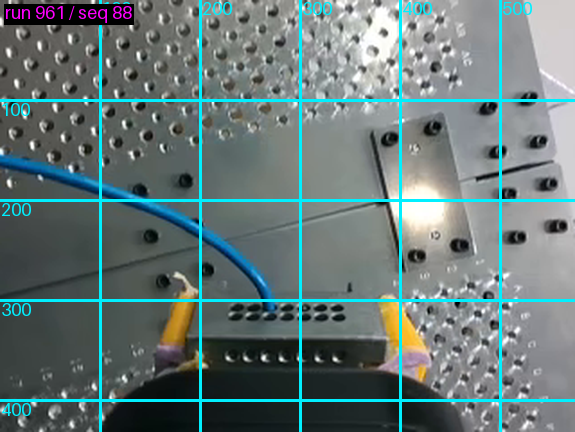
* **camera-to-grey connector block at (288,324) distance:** 4.4 inches
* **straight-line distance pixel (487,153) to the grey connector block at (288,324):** 12.0 inches
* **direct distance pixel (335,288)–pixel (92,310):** 6.4 inches
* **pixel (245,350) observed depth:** 4.3 inches
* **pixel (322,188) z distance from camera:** 14.4 inches
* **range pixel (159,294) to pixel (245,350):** 10.2 inches
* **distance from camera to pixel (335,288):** 14.4 inches
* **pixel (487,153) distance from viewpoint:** 14.8 inches
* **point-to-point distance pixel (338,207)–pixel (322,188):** 0.7 inches
